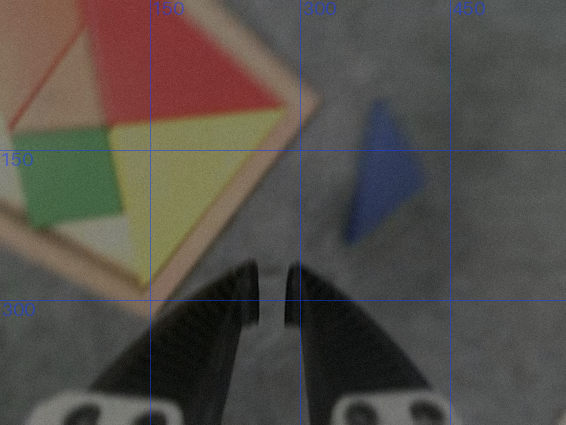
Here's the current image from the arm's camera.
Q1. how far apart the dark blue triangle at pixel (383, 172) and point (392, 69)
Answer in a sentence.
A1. The actual distance between the dark blue triangle at pixel (383, 172) and point (392, 69) is close to 0.047 meters.

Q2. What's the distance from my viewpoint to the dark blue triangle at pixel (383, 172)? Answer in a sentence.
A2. The camera sees the dark blue triangle at pixel (383, 172) at a depth of 0.194 meters.

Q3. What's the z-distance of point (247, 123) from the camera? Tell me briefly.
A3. The range from the camera to point (247, 123) is 0.165 meters.

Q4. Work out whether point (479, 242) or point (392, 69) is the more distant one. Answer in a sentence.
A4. Measured from the camera, the farther of point (479, 242) and point (392, 69) is point (479, 242).

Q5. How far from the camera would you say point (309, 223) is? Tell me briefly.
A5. Point (309, 223) lies at roughly 0.196 meters from the camera.

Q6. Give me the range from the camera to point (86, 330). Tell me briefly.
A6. The camera is separated from point (86, 330) by 0.185 meters.

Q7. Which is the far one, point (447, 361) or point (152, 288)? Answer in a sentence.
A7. Between point (447, 361) and point (152, 288), the greater distance from the camera belongs to point (447, 361).

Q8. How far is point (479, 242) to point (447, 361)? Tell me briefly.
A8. The straight-line distance between point (479, 242) and point (447, 361) is 0.078 meters.

